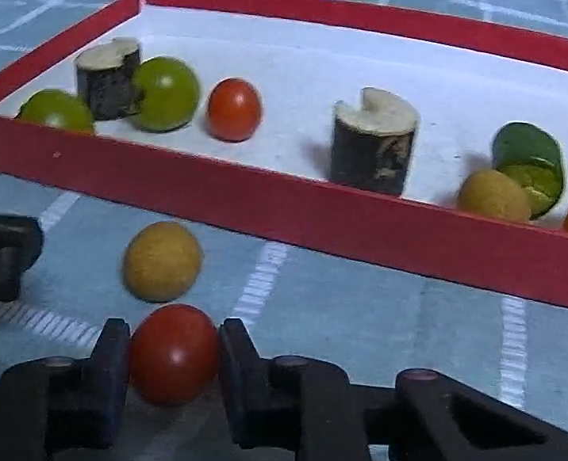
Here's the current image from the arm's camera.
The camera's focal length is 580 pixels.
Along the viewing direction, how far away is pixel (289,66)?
That's 34.1cm.

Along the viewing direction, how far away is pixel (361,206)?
That's 19.6cm.

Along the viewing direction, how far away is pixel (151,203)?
That's 22.9cm.

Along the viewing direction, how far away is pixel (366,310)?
That's 19.7cm.

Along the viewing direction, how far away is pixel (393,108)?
That's 23.6cm.

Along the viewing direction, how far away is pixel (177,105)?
That's 26.6cm.

